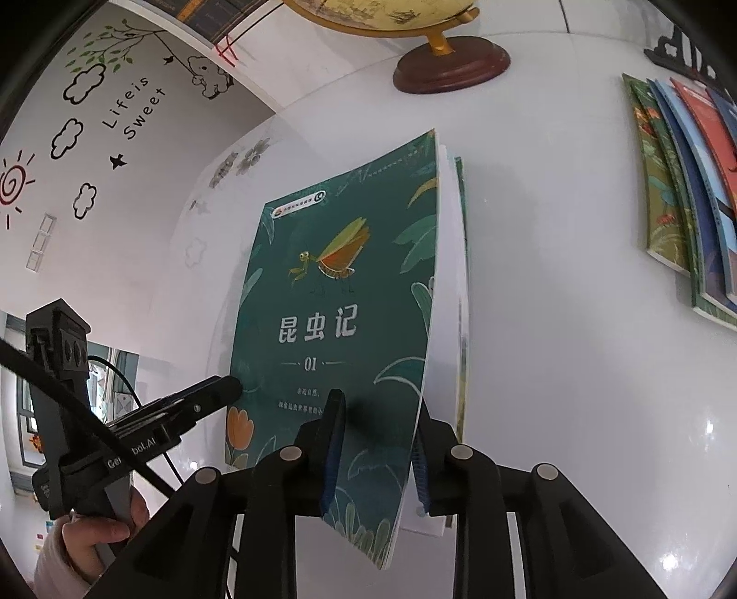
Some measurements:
**Question:** Is the spot at <168, 346> nearer than 0.2 m to the camera or not? Return a boolean.
**Answer:** False

**Question:** Give me the depth of the spot at <182, 289>. (Unit: m) Leave out the unit.
**Answer:** 0.361

**Question:** Say the depth of the spot at <196, 301>. (Unit: m) Leave out the unit.
**Answer:** 0.316

**Question:** The spot at <258, 481> and the spot at <240, 418>: which is further from the camera?
**Answer:** spot at <240, 418>

**Question:** how far is the spot at <602, 395> from the spot at <258, 481> in real life
(Unit: m) Leave out the unit.
**Answer:** 0.147

**Question:** In this image, is the spot at <227, 112> over 3.1 m away from the camera? Return a boolean.
**Answer:** False

